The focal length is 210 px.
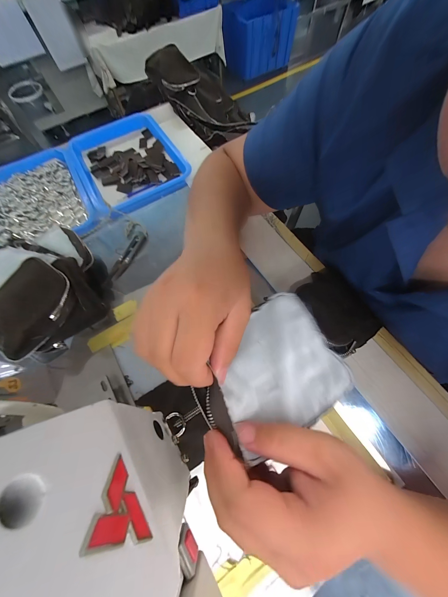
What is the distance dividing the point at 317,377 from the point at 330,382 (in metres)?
0.012

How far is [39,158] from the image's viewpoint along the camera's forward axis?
19.76 inches

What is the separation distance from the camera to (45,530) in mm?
68

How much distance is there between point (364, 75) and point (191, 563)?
0.383 metres

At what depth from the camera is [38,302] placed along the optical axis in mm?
307

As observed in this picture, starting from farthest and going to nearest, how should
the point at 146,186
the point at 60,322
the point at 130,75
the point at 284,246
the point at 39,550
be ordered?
the point at 130,75, the point at 146,186, the point at 284,246, the point at 60,322, the point at 39,550

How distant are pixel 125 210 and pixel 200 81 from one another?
1.518ft

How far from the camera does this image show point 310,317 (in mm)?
224

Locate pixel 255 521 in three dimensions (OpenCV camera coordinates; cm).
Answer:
(1.8, 12.7, 11.8)

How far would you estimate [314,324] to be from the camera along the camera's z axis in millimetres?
221

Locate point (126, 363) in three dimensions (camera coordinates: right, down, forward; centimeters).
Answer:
(-15.0, 10.0, 31.7)

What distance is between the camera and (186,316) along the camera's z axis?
0.134m

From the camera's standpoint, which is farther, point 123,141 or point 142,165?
point 123,141

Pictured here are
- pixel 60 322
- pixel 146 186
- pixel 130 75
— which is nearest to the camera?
pixel 60 322

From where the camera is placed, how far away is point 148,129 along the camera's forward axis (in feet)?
1.780

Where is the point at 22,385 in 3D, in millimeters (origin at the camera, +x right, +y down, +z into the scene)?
(-310, 135, 318)

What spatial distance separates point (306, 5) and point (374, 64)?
2694mm

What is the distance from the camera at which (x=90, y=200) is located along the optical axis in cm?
44.2

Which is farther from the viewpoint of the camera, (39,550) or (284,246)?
(284,246)

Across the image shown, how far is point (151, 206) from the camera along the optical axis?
432mm

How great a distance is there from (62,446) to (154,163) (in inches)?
22.11

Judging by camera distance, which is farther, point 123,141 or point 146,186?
point 123,141

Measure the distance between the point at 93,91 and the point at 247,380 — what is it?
2476 mm
